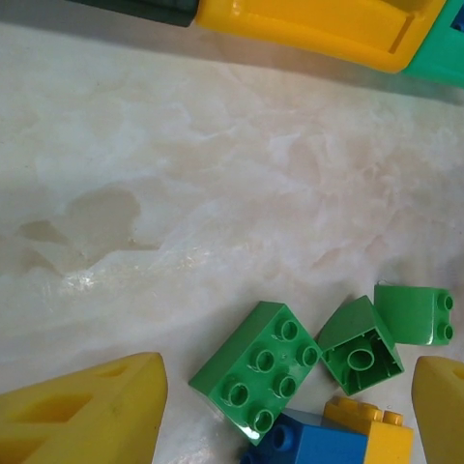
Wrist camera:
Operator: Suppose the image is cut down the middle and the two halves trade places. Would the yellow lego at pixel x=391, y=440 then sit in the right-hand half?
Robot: no
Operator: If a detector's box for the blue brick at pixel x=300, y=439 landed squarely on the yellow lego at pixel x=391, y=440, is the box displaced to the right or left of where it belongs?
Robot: right
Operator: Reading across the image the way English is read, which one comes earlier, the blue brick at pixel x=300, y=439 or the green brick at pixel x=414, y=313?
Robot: the blue brick
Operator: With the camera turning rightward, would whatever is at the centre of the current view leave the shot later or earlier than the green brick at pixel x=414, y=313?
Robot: earlier
